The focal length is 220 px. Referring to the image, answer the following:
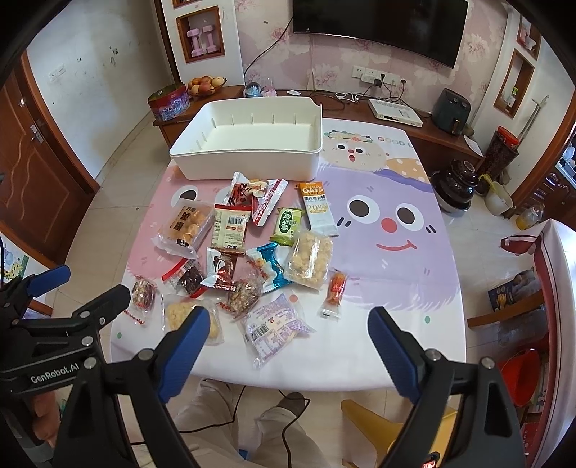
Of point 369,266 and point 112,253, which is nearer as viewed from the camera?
point 369,266

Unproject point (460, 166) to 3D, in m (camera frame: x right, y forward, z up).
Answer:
(1.074, 0.999, 0.512)

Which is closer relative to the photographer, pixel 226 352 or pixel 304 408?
pixel 226 352

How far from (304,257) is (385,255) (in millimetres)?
148

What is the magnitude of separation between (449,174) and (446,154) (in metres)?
0.167

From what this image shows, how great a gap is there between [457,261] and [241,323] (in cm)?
134.2

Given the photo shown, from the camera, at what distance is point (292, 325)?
273 millimetres

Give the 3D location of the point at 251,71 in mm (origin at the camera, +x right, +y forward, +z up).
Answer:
(-260, 1145, 1223)

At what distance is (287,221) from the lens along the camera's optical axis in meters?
0.370

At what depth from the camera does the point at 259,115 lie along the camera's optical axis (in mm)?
520

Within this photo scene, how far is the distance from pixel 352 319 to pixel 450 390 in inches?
10.57

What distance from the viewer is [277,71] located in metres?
1.146

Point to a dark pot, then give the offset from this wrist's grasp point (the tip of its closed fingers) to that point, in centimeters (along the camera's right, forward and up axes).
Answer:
(457,187), offset (106.4, 92.2, 41.6)

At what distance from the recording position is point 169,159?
1.507 meters

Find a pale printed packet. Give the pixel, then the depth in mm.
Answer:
[275, 329], 268 mm

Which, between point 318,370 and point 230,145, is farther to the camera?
point 230,145

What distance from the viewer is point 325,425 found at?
0.712 m

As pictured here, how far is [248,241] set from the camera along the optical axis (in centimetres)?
37.6

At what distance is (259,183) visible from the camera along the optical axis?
349mm
